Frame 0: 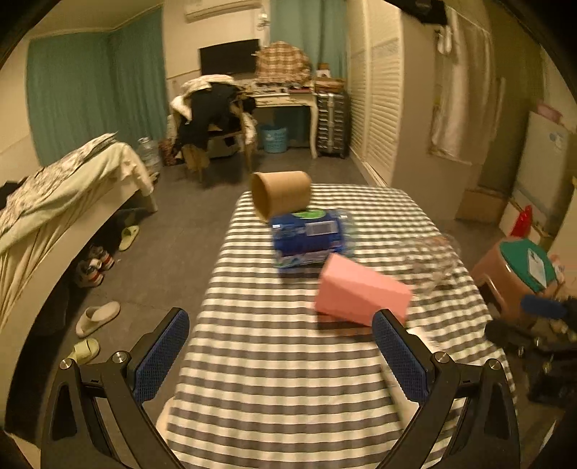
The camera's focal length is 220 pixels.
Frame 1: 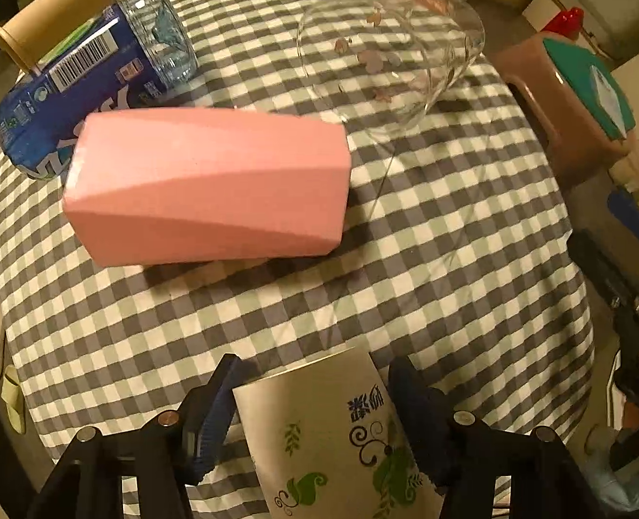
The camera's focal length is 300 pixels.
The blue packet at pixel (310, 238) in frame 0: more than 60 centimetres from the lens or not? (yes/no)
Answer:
no
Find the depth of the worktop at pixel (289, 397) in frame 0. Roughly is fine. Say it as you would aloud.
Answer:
seventeen centimetres
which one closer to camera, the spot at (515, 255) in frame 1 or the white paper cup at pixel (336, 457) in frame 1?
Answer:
the white paper cup at pixel (336, 457) in frame 1
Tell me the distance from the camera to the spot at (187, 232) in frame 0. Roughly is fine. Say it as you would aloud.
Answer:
one hundred twenty-six centimetres
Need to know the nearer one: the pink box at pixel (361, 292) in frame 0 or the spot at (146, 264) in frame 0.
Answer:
the pink box at pixel (361, 292) in frame 0
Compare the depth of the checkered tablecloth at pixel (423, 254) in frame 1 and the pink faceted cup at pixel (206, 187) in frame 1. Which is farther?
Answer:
the checkered tablecloth
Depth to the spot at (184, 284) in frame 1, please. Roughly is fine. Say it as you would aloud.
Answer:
thirteen centimetres
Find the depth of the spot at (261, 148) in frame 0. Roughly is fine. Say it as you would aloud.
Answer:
two hundred forty-seven centimetres
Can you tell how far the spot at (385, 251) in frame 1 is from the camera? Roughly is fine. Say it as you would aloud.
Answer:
fourteen centimetres
